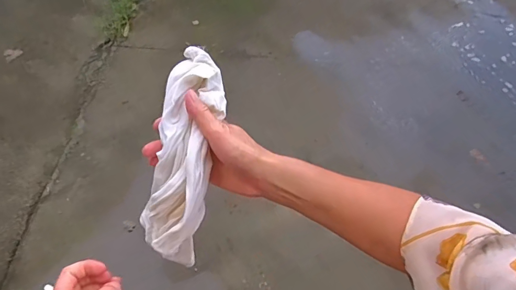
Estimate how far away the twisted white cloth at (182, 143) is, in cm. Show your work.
Opposite edges: (205, 52), (164, 258)
Actual span: about 24.5 cm
Span in pixels = sqrt((205 - 164)^2 + (258 - 52)^2) = 210 px
Focal length: about 390 px
Distance from the camera = focal length * actual span / span in pixels = 390 * 24.5 / 210 = 45.5 cm
